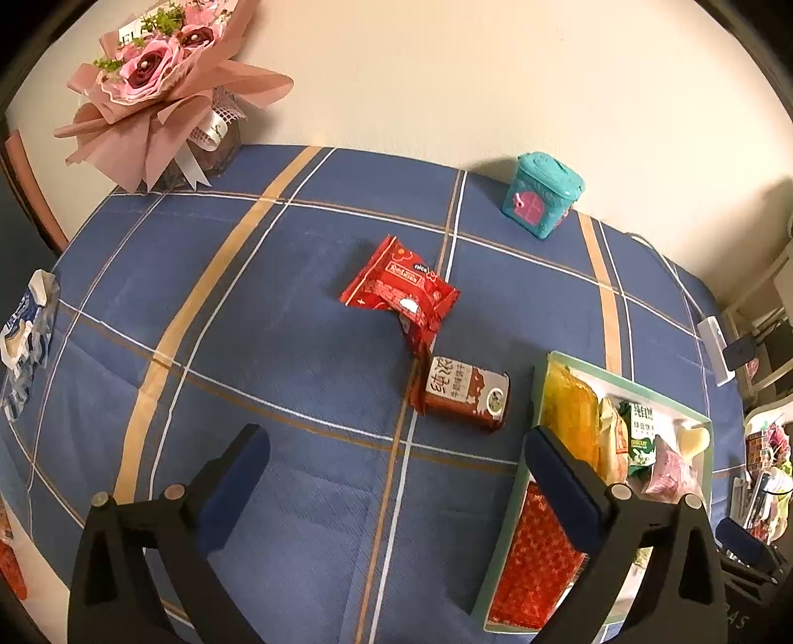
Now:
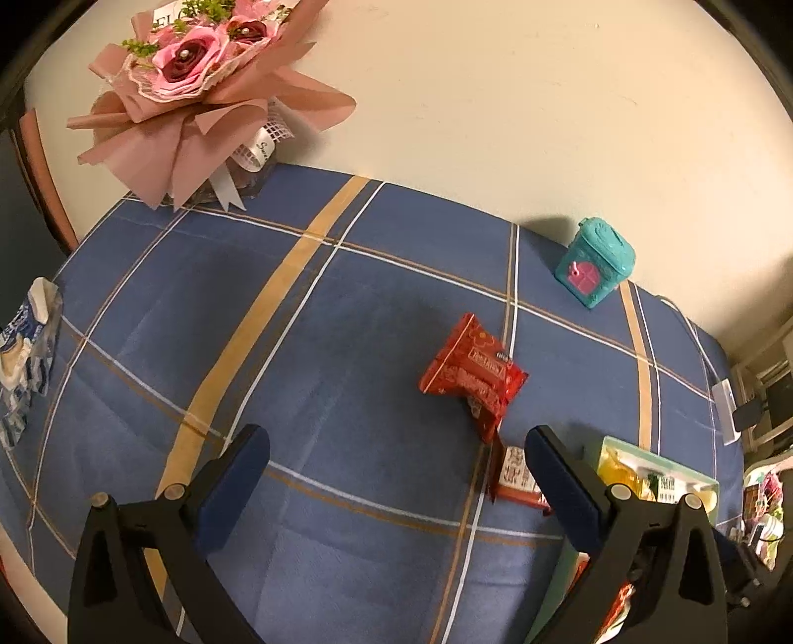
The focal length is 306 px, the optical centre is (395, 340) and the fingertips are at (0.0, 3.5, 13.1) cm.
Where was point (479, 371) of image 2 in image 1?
[397, 282]
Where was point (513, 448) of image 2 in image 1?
[440, 358]
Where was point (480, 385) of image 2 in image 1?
[397, 294]
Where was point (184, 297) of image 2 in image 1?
[158, 263]
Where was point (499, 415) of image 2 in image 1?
[429, 329]
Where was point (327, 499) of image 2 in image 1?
[265, 413]
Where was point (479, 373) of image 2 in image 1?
[396, 283]
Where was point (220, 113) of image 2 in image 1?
[174, 106]
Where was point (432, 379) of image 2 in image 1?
[353, 293]
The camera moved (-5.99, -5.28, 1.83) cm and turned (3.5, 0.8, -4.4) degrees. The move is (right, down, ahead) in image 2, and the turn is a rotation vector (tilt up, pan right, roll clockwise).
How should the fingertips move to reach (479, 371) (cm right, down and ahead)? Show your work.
Match in image 1: (397, 282)
Lens distortion: small
Without the rotation = (397, 282) rotated by (-3.5, -0.8, 4.4) degrees = (396, 301)
Shift in x = 396 − 479 = -83 px
Pixels from centre = 396 − 395 = 1 px
Depth = (focal length × move right − pixels from centre × move ahead) / shift = (306 × (-5.99) − 1 × 1.83) / (-83) = (-1832.94 − 1.83) / (-83) = -1834.77 / (-83) = 22.1 cm
Right of the camera ≈ 6.3 cm
Down from the camera ≈ 2.3 cm
From the fingertips = (right, down, depth) − fingertips = (6.3, 2.3, 22.1) − (0.0, 3.5, 13.1) = (6.3, -1.2, 9.0) cm
Is that point where the fingertips would close? no
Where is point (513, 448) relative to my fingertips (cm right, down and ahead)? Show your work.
Match in image 1: (440, 358)
Lens distortion: too large to triangulate
Depth by eye ≈ 21.1 cm
Right of the camera ≈ 9.0 cm
Down from the camera ≈ 8.3 cm
From the fingertips = (right, down, depth) − fingertips = (9.0, 8.3, 21.1) − (0.0, 3.5, 13.1) = (9.0, 4.8, 8.0) cm
Is that point where the fingertips would close? no
